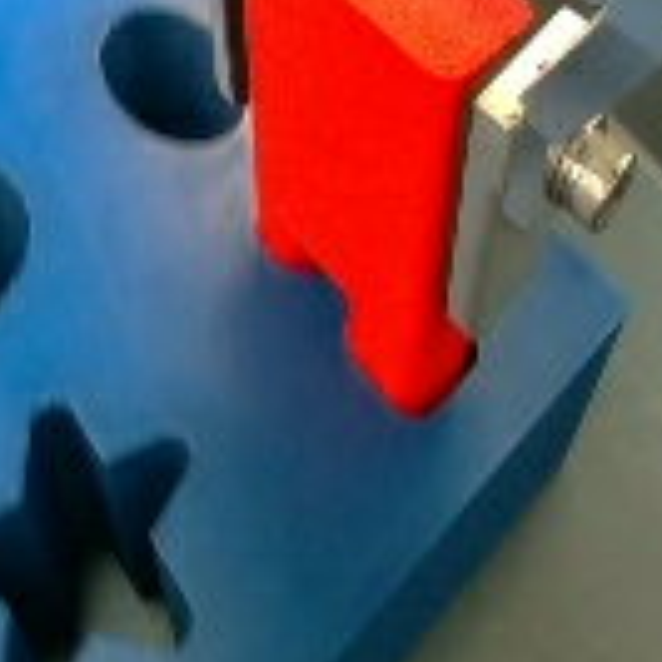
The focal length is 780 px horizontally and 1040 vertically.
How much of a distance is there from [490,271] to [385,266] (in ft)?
0.064

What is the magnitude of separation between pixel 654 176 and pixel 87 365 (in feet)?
0.629

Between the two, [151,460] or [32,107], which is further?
[32,107]

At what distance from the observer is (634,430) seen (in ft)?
0.694

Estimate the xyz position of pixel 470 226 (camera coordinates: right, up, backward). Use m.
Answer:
(0.020, 0.011, -0.113)

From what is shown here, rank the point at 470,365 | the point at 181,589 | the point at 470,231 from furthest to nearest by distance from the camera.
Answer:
the point at 470,365 → the point at 181,589 → the point at 470,231

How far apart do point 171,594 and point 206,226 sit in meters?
0.061

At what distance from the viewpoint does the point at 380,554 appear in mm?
139

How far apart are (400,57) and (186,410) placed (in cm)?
7.0

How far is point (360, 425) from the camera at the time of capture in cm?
15.0

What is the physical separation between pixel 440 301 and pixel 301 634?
48mm

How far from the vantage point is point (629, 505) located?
20.1 cm

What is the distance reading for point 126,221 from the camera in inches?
6.71

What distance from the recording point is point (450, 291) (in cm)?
12.4

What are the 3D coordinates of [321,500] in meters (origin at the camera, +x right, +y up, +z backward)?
(-0.002, -0.023, -0.143)

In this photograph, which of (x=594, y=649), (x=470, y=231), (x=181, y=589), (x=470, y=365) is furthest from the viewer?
(x=594, y=649)

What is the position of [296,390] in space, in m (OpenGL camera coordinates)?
(-0.007, -0.009, -0.153)

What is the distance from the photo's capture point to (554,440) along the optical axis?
0.581ft

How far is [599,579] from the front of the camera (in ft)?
0.628

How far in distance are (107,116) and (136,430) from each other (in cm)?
6.7

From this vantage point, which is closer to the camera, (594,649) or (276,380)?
(276,380)

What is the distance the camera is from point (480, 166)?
106 mm
